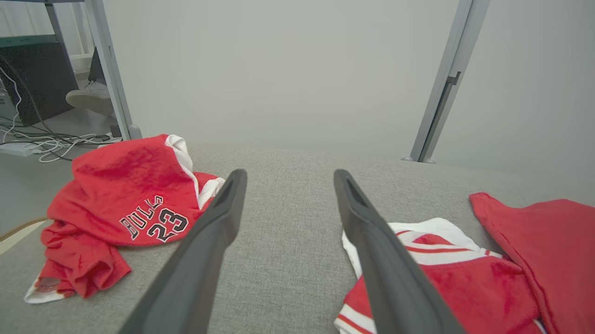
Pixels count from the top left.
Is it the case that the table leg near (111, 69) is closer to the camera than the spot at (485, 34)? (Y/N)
N
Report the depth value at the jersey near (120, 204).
23.9 centimeters
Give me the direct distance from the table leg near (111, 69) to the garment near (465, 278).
99.9 centimeters
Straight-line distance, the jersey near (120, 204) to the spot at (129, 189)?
2.0 centimeters
